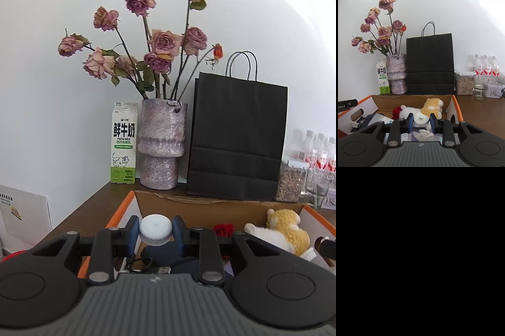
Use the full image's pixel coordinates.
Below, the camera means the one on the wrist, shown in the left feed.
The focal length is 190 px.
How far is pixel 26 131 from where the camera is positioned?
2.186 ft

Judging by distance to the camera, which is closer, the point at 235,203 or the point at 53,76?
the point at 235,203

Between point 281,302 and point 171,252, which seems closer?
point 281,302

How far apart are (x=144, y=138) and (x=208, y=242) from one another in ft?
1.460

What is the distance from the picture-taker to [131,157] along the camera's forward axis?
1.793 feet

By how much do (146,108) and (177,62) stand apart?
0.169 metres

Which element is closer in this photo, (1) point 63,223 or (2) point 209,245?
(2) point 209,245

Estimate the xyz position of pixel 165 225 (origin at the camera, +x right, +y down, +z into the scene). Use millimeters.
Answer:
(-1, 41, 134)

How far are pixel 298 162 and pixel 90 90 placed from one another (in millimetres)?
712

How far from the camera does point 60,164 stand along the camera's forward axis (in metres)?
0.683

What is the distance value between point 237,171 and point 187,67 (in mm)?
342

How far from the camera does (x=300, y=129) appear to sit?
1.813ft

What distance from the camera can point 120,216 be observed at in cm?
23.4

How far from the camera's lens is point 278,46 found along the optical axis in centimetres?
49.0

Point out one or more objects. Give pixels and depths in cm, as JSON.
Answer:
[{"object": "round white bottle cap", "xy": [155, 229], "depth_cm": 13.1}]

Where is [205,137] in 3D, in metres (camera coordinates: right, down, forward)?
(0.097, -0.081, 0.493)

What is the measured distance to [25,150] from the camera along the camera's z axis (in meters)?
0.690

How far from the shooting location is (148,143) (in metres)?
0.504
